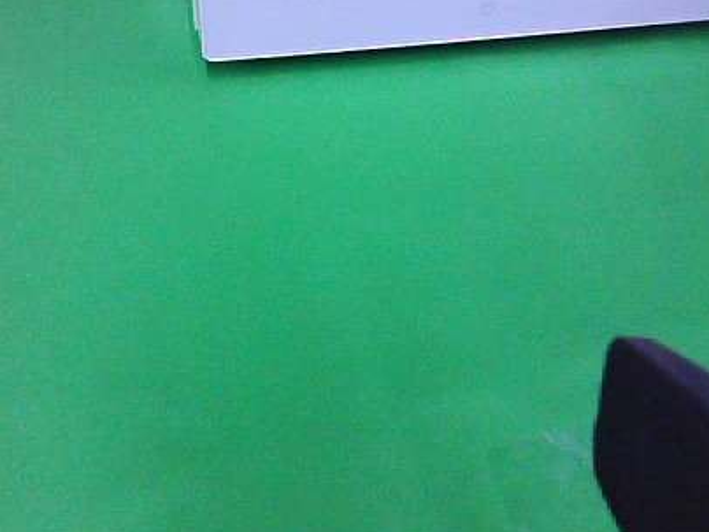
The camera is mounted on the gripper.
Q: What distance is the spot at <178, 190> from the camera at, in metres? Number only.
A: 0.483
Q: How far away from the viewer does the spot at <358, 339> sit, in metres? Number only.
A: 0.437
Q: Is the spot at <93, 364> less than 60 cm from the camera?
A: Yes
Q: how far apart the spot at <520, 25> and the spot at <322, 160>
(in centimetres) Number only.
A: 16.6
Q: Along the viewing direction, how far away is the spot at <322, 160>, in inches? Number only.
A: 19.9
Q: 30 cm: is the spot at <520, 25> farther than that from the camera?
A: Yes
